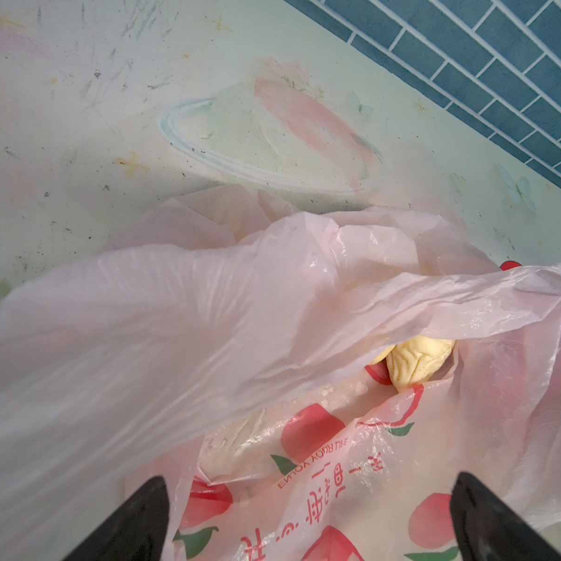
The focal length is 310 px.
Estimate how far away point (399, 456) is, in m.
0.250
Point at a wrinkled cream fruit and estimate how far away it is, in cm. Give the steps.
Location: (415, 359)
Edge pixels: (389, 372), (455, 343)
Size in the image = sqrt((455 - 389)^2 + (372 - 343)^2) = 72 px
True size ≈ 6.1 cm
Distance = focal length * true size / size in the image = 310 * 6.1 / 72 = 26.3 cm
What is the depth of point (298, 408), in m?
0.228
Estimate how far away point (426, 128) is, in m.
0.509
